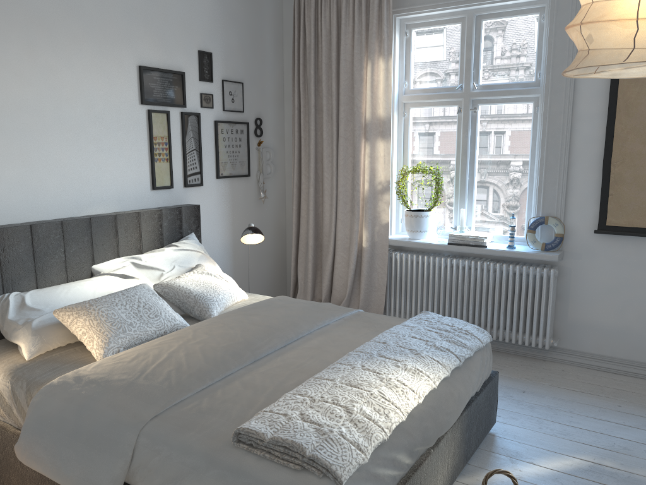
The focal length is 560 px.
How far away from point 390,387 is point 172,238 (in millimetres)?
2085

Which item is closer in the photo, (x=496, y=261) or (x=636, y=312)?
(x=636, y=312)

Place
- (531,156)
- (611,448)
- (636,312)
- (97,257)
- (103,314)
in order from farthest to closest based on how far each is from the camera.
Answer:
(531,156) → (636,312) → (97,257) → (611,448) → (103,314)

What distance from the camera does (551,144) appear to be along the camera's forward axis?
11.8 ft

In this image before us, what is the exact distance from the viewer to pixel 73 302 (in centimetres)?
272

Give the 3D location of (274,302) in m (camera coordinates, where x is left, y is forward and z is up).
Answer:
(0.27, 3.07, -0.27)

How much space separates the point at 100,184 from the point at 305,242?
5.48 feet

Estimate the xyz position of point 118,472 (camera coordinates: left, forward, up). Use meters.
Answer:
(0.65, 1.79, -0.70)

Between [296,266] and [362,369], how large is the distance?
8.20ft

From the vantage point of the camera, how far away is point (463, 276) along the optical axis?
4.00 meters

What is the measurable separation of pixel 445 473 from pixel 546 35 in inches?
109

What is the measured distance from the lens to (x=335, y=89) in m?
4.12

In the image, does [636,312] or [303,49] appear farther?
[303,49]

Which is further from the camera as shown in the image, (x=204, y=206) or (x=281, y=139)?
(x=281, y=139)

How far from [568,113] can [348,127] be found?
148cm

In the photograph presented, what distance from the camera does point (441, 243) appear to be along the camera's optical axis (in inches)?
156

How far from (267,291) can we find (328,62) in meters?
1.91

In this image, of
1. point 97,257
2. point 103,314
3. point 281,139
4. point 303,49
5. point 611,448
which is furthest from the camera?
point 281,139

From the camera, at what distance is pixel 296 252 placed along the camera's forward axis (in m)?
4.49

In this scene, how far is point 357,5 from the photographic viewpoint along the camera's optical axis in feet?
12.9

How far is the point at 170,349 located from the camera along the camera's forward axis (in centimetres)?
231

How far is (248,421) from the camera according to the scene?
172 centimetres

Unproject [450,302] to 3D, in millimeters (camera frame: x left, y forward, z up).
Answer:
(-919, 4046, -357)
